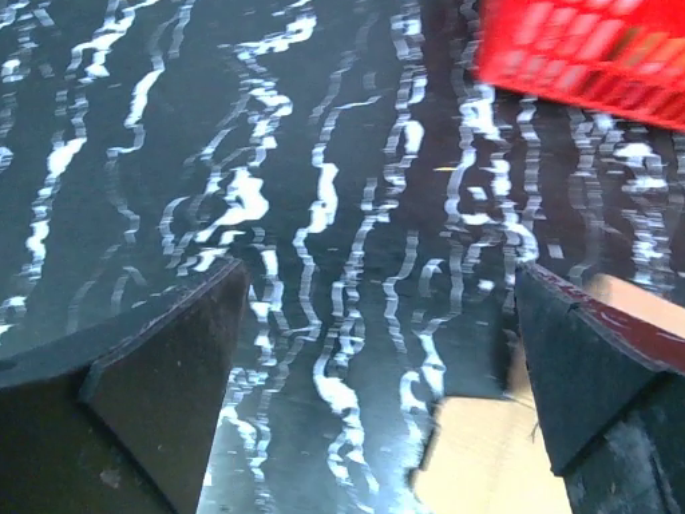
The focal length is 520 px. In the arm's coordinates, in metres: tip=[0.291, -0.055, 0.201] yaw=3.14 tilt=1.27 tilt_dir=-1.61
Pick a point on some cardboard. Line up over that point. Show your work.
Cardboard: at (484, 470)
Where the gripper would land: (340, 353)
Offset right in the picture ≈ 0.089 m
Offset up in the picture ≈ -0.067 m
Picture right, in the arm's axes = (cos(yaw), sin(yaw)) = (cos(3.14), sin(3.14)) = (-1.000, 0.002)
Picture up, in the arm's axes = (-sin(yaw), cos(yaw)) = (-0.002, -1.000)
Move = offset right × picture right + offset up × picture up = 0.089 × (-1.000, 0.002) + (-0.067) × (-0.002, -1.000) = (-0.089, 0.067) m
New position = tip + move = (0.291, -0.055) + (-0.089, 0.067) = (0.202, 0.012) m
Length of the move = √((-0.089)² + 0.067²) = 0.111 m
Lined up before moving (within 0.02 m)? 0.111 ≥ 0.02, so no
